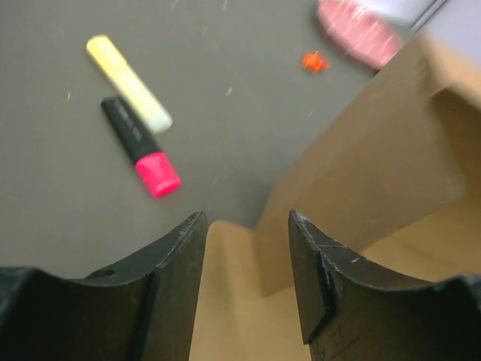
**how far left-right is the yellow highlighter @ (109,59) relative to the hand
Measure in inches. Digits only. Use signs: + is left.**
5

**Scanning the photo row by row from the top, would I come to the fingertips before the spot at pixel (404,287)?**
yes

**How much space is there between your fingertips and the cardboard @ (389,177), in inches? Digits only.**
3

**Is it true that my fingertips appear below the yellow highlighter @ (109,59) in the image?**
yes

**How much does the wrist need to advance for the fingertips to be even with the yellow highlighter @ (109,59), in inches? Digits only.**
7

